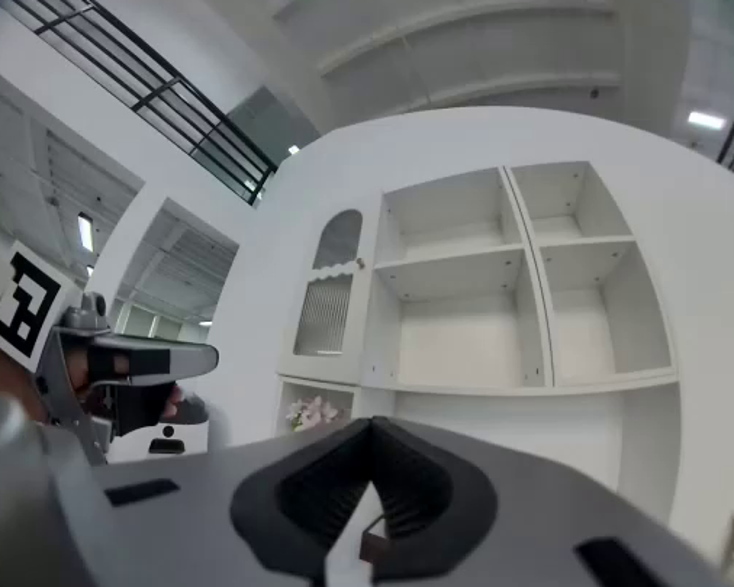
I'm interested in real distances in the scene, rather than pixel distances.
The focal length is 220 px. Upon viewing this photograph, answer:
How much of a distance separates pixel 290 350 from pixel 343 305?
211 millimetres

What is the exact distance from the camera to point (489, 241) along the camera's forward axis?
72.5 cm

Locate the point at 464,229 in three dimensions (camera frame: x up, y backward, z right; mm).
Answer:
(252, -794, 379)

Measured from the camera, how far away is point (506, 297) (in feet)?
2.02

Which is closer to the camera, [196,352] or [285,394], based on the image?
[196,352]

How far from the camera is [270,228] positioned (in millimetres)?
1670

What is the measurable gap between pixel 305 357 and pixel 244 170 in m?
2.54

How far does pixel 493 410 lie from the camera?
1.653ft

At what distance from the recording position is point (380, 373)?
57.6 centimetres

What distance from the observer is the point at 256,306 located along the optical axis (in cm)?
129.2

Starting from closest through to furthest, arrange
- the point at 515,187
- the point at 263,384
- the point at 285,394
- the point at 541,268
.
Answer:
the point at 541,268 < the point at 515,187 < the point at 285,394 < the point at 263,384

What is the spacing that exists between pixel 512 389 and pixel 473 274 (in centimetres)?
32.4

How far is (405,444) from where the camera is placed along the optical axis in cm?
7.3

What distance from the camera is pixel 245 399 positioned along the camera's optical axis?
1.00m

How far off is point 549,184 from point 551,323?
504 millimetres

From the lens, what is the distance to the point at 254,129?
9.581 feet

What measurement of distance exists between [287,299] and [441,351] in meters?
0.84

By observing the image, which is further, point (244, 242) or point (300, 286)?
point (244, 242)

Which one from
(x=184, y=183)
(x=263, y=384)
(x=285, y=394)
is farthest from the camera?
(x=184, y=183)

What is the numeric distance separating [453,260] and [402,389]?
0.33m

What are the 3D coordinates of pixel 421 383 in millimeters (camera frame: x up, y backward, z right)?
(-281, -637, 170)

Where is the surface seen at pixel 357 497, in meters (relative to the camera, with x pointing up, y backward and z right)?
(-0.103, -0.085, -0.006)

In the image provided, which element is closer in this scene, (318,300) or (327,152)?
(318,300)
